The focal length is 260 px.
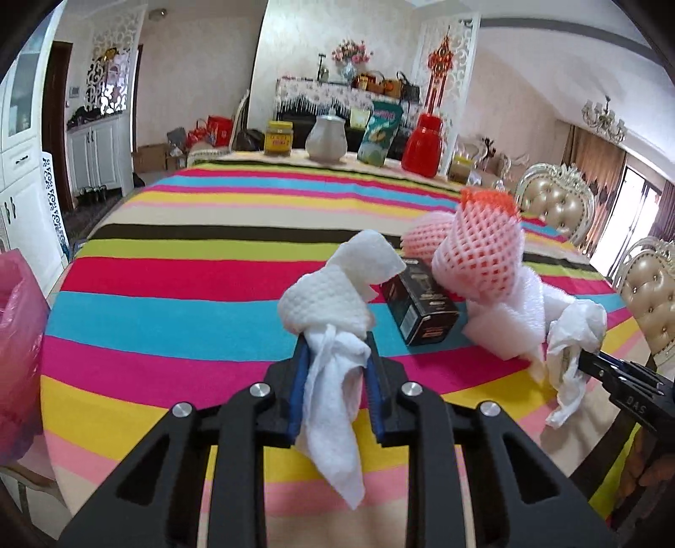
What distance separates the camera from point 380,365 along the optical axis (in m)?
0.089

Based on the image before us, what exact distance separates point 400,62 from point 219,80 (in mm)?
2349

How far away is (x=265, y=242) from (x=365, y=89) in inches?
100.51

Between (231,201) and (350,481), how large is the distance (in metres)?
0.406

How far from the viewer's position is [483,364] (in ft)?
0.650

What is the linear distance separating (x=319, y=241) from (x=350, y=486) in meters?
0.278

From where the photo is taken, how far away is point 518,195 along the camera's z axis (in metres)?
1.211

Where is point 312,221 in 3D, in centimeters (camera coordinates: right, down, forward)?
(-3.4, -7.9, 36.5)

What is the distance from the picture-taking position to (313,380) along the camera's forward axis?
0.304 ft

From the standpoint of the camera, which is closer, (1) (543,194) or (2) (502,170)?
(1) (543,194)

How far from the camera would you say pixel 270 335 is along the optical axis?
19.2cm

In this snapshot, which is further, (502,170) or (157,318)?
(502,170)

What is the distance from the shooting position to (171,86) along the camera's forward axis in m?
2.304

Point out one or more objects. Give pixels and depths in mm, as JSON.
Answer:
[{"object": "crumpled white paper towel", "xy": [333, 321], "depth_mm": 107}, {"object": "table", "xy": [190, 270], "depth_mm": 233}]

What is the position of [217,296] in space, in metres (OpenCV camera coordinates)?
(-0.105, 0.017, 0.212)

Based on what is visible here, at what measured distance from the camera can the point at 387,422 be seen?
6.5cm

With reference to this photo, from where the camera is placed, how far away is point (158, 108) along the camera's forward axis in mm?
2438

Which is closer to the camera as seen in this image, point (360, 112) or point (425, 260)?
point (425, 260)
